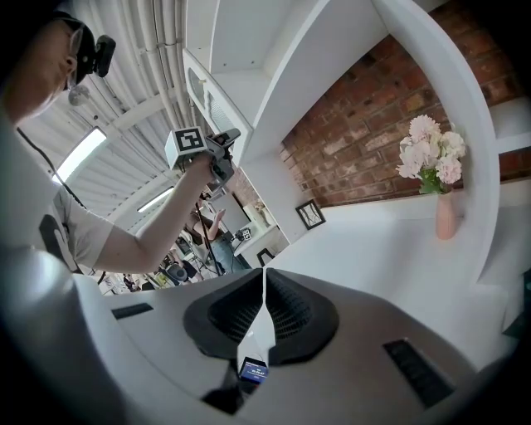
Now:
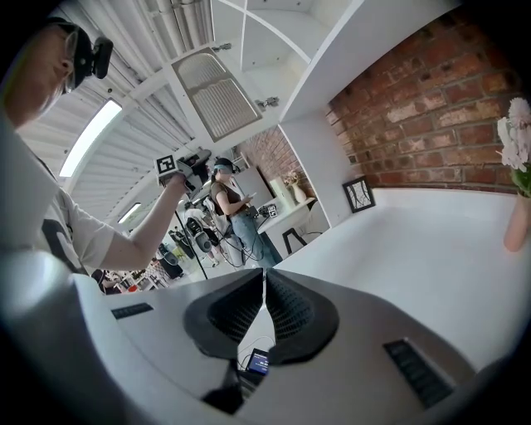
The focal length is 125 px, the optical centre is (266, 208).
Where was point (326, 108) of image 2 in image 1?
[279, 147]
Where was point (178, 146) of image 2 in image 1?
[156, 174]
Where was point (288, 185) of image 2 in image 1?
[258, 210]
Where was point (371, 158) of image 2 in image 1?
[318, 184]
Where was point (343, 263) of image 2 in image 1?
[295, 271]
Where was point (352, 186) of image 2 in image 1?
[303, 208]
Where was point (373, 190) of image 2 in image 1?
[322, 209]
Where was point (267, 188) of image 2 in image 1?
[243, 212]
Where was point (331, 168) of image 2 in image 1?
[284, 197]
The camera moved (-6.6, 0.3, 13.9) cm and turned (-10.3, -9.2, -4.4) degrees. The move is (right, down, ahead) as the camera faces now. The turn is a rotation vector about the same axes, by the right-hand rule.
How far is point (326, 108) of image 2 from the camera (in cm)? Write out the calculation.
Match in image 1: (279, 147)
Lens distortion: too large to triangulate
Depth by eye ≈ 49.4 cm
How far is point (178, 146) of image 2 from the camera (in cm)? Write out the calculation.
Match in image 1: (156, 174)
Lens distortion: too large to triangulate
Depth by eye ≈ 248.3 cm
